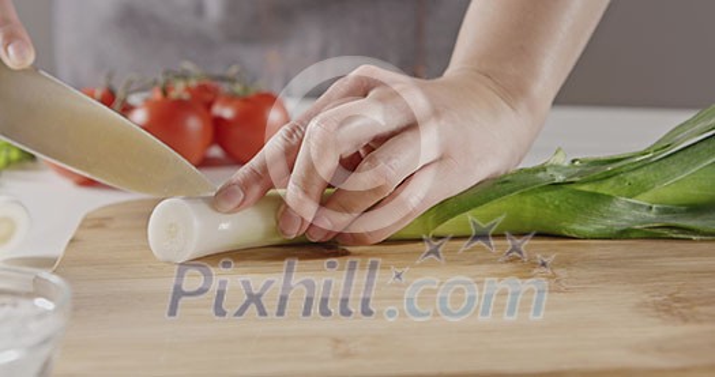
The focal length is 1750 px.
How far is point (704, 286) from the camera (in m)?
0.906
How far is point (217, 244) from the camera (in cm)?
94.8
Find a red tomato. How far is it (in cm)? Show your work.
Pixel: (177, 125)
Endpoints: (138, 106), (211, 142)
Apparent size = sqrt((211 - 138)^2 + (142 - 106)^2) = 81 px
Actual size: about 6.0 cm
Depth = focal length * actual size / apparent size = 1750 * 6.0 / 81 = 129.6 cm
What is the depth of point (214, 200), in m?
0.957
